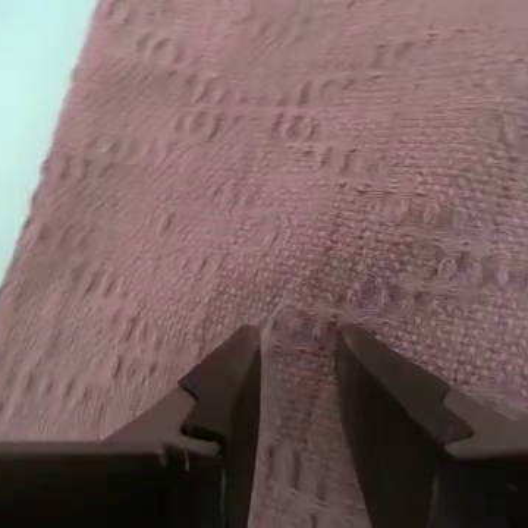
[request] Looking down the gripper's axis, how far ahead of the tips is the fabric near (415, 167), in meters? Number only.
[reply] 0.028
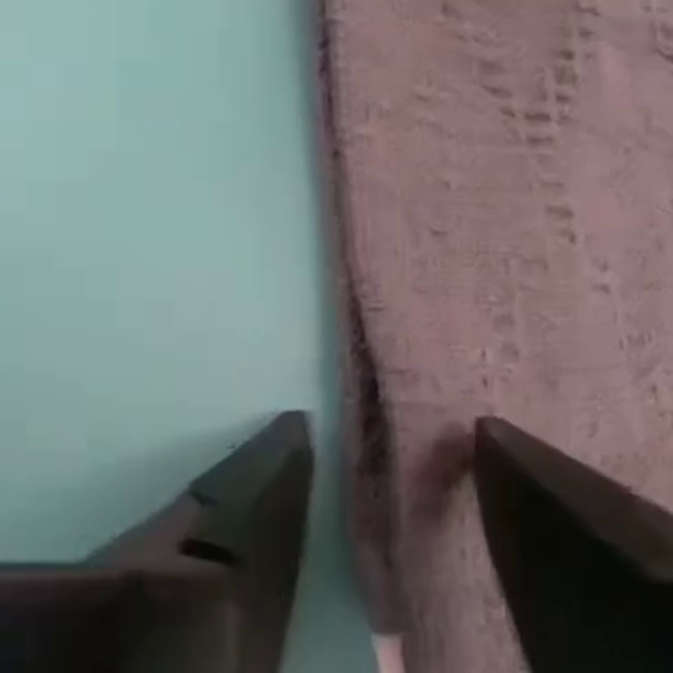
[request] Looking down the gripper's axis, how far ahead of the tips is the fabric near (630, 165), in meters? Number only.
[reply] 0.041
